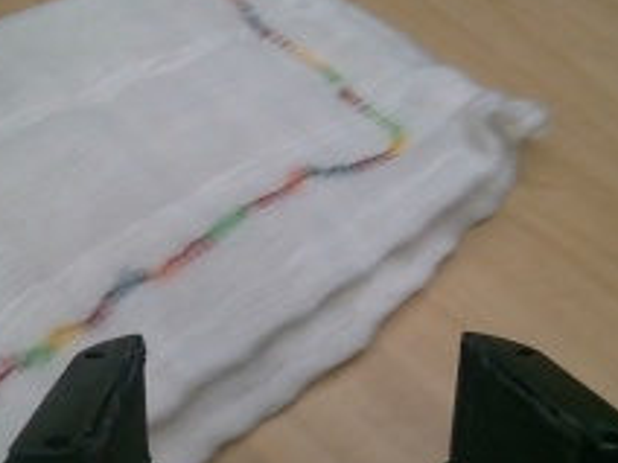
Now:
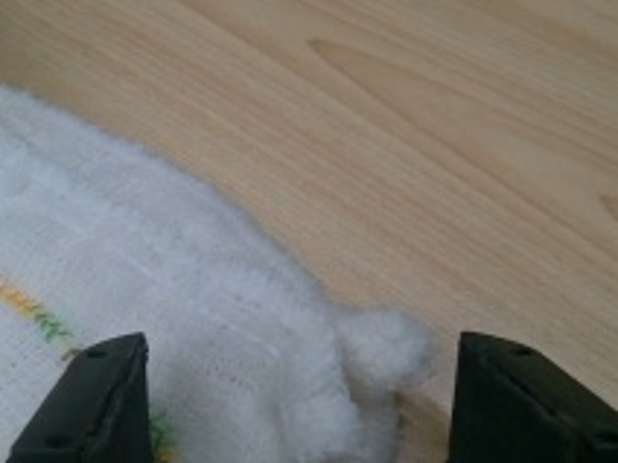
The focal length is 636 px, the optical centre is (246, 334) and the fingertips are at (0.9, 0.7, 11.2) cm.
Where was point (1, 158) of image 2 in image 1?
out of view
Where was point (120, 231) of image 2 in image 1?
[368, 41]
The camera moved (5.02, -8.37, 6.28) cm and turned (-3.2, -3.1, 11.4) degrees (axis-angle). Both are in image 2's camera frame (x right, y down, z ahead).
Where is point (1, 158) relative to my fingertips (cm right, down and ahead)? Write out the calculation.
Same point in image 1: out of view, so can't triangulate
Estimated depth ≈ 11.5 cm
Right of the camera = (x − centre x) × depth ÷ focal length = (1 − 246) × 11.5 ÷ 636 = -4.4 cm
Down from the camera = (y − centre y) × depth ÷ focal length = (158 − 334) × 11.5 ÷ 636 = -3.2 cm
Offset = (right, down, depth) − fingertips = (-4.4, -3.2, 11.5) − (0.9, 0.7, 11.2) = (-5.3, -3.9, 0.3) cm
Between the fingers? no
